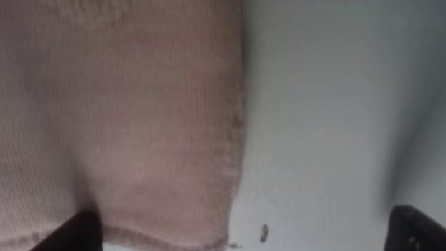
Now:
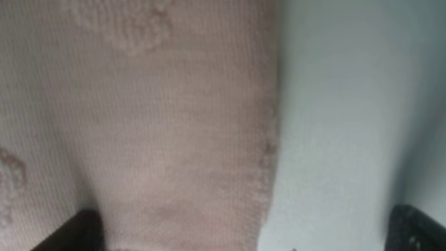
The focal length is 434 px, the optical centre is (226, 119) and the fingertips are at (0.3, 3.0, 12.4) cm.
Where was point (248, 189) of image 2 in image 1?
[217, 164]
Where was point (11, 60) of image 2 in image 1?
out of view
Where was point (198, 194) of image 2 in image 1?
[167, 171]
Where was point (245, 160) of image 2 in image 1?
[213, 135]
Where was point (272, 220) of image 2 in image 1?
[243, 195]
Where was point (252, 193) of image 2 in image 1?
[221, 167]
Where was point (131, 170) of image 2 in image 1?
[98, 148]
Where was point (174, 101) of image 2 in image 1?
[137, 77]
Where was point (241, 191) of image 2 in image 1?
[210, 166]
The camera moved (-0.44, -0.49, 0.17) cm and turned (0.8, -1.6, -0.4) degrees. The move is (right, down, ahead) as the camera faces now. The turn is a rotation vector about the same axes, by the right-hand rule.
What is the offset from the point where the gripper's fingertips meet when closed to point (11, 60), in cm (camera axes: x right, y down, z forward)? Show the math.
Same point in image 1: out of view, so can't triangulate
Depth by eye ≈ 10.5 cm
Right of the camera = (x − centre x) × depth / focal length = (11 − 226) × 10.5 / 434 = -5.2 cm
Down from the camera = (y − centre y) × depth / focal length = (60 − 119) × 10.5 / 434 = -1.4 cm
Offset = (right, down, depth) − fingertips = (-5.2, -1.4, 10.5) − (0.3, 3.0, 12.4) = (-5.5, -4.4, -1.9) cm
Between the fingers? no
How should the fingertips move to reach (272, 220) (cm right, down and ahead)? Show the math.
Same point in image 1: (243, 195)
Lens distortion: small
With the camera's turn undone = (243, 195) rotated by (-0.8, 1.6, 0.4) degrees = (255, 202)
Shift in y = 202 − 220 = -18 px
Pixels from centre = 202 − 119 = 83 px
Depth = (focal length × move down − pixels from centre × move ahead) / shift = (434 × (-0.49) − 83 × 0.17) / (-18) = (-212.66 − 14.11) / (-18) = -226.77 / (-18) = 12.6 cm
Right of the camera = (x − centre x) × depth / focal length = (272 − 226) × 12.6 / 434 = 1.3 cm
Down from the camera = (y − centre y) × depth / focal length = (220 − 119) × 12.6 / 434 = 2.9 cm
Offset = (right, down, depth) − fingertips = (1.3, 2.9, 12.6) − (0.3, 3.0, 12.4) = (1.0, -0.1, 0.2) cm
Between the fingers? yes
